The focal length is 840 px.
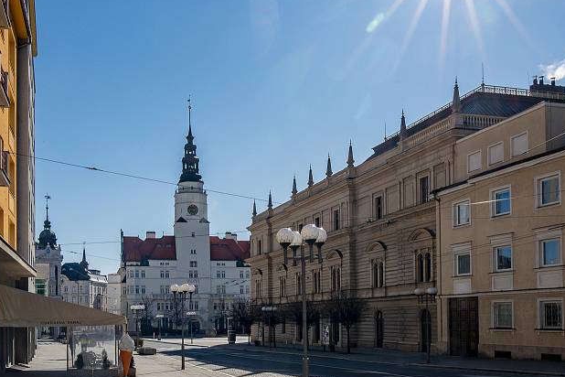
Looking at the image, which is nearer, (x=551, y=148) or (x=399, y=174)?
(x=551, y=148)

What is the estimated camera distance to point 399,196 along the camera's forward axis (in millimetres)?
57019

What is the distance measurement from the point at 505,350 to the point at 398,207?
18800 millimetres

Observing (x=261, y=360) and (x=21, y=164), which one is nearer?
(x=21, y=164)

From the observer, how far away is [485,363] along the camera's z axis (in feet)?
122

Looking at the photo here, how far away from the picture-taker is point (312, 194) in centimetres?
7510

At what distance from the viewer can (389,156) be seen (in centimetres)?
5922

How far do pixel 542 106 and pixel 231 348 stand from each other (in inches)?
1646

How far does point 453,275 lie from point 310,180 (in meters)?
33.6

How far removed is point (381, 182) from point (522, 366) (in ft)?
90.2

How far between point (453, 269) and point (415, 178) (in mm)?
10637

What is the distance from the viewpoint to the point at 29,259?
38580 millimetres

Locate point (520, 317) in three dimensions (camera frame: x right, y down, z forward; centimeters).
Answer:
(1094, 590, 3845)

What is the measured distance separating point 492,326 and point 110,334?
18621 mm

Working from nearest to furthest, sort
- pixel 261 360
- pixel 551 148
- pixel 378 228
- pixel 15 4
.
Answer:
pixel 15 4 < pixel 551 148 < pixel 261 360 < pixel 378 228

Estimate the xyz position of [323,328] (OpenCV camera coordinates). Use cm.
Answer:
(323, 1104, 6662)

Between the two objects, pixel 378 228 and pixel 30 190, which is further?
pixel 378 228

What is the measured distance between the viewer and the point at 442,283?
1813 inches

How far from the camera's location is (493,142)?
140ft

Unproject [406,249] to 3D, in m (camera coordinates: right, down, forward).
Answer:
(8.15, 4.00, 55.17)

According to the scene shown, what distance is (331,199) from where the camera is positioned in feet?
232

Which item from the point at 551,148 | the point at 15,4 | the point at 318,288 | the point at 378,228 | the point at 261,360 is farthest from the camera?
the point at 318,288

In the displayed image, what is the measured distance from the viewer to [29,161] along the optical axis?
125 feet
